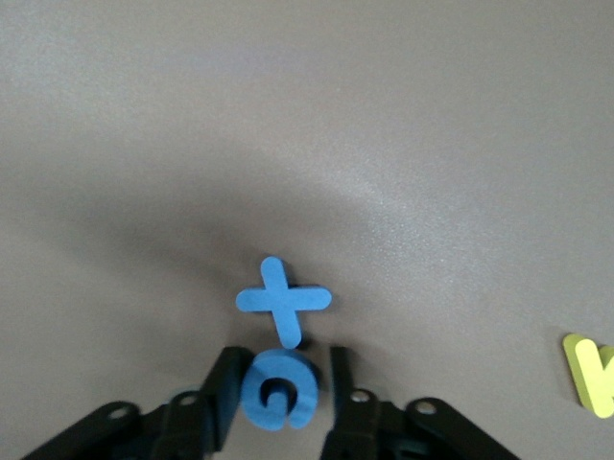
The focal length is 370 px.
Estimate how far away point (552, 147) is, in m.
0.152
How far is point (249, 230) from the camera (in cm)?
15.1
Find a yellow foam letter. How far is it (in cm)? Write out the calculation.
Pixel: (591, 366)
Endpoints: (588, 339), (588, 409)
Size in the image = 409 - 339 = 70 px
Real size: about 2.9 cm
Distance from the camera = focal length * real size / size in the image = 370 * 2.9 / 70 = 15.3 cm
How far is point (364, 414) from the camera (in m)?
0.107
